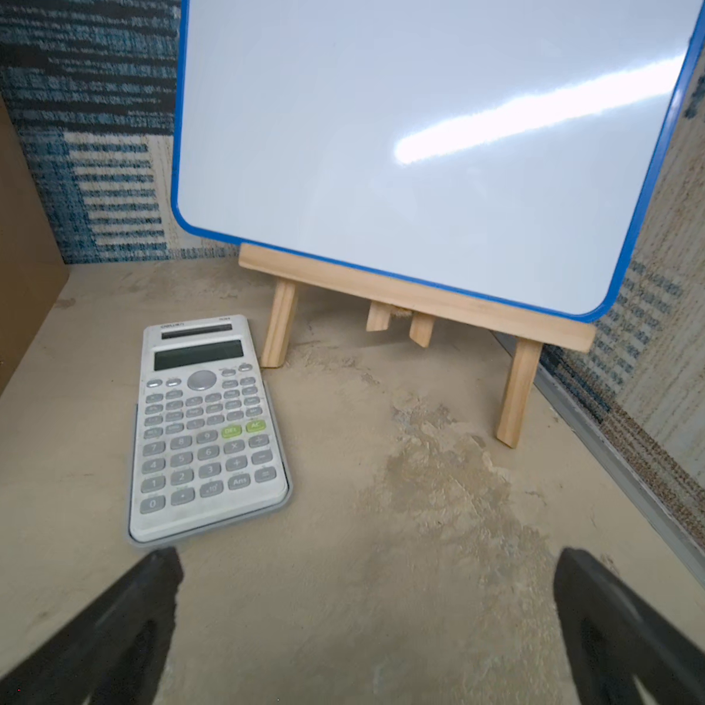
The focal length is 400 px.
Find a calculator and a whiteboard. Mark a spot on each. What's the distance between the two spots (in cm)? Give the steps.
Calculator: pixel (207, 459), depth ≈ 22.6 cm
Whiteboard: pixel (439, 143), depth ≈ 23.4 cm
Offset across the image ≈ 21.8 cm
Depth offset = 23.4 − 22.6 = 0.8 cm
Straight-line distance = √(offset across the image² + depth offset²) = √(21.8² + 0.8²) = 21.8 cm
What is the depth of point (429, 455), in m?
0.26
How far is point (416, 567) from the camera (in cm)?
20.9
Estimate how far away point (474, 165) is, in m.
0.23
